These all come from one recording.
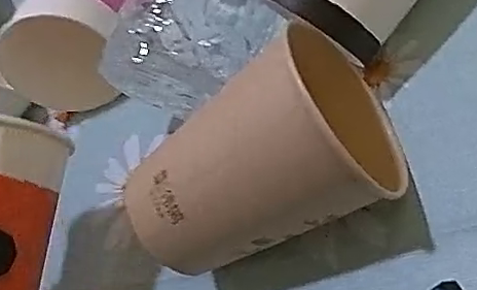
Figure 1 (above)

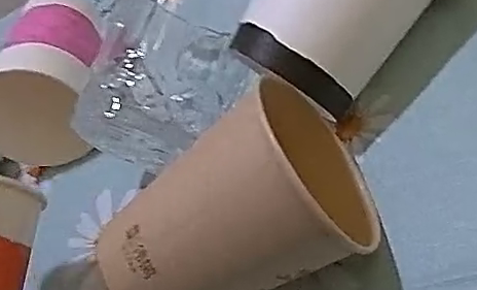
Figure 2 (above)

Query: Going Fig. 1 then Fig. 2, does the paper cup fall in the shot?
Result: yes
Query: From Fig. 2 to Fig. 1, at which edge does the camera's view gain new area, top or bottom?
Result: bottom
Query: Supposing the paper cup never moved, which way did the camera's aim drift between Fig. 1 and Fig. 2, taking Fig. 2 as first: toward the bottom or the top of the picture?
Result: the bottom
